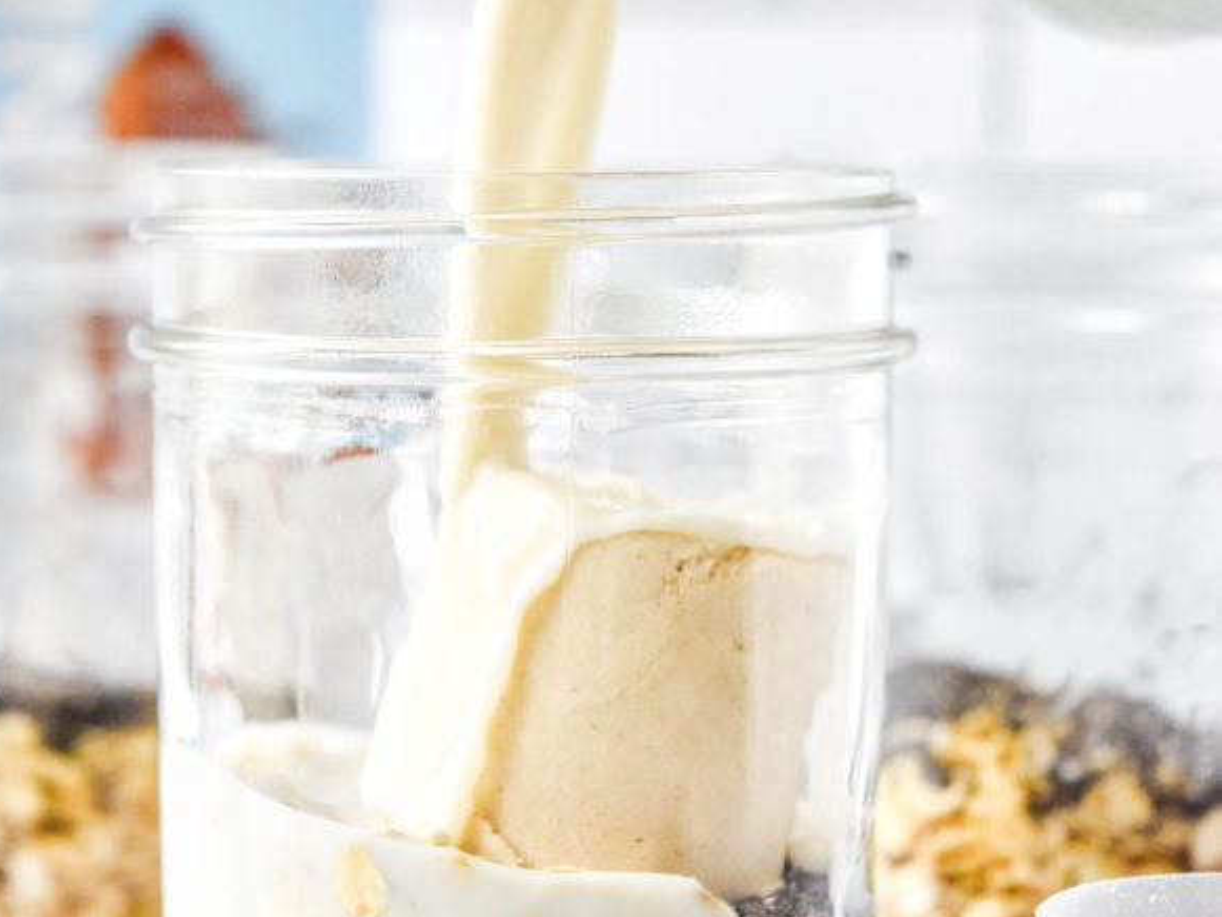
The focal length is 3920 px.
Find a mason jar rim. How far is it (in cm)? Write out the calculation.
Location: (503, 198)
Edge pixels: (141, 219), (903, 198)
Apparent span = sqrt((903 - 141)**2 + (219 - 198)**2) = 762 px
True span ~ 8.4 cm
Distance = focal length * true span / apparent span = 3920 * 8.4 / 762 = 43.2 cm
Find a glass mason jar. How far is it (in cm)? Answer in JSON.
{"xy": [518, 722], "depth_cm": 42.6}
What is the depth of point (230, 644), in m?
0.45
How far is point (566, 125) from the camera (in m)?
0.46
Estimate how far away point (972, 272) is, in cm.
54.6
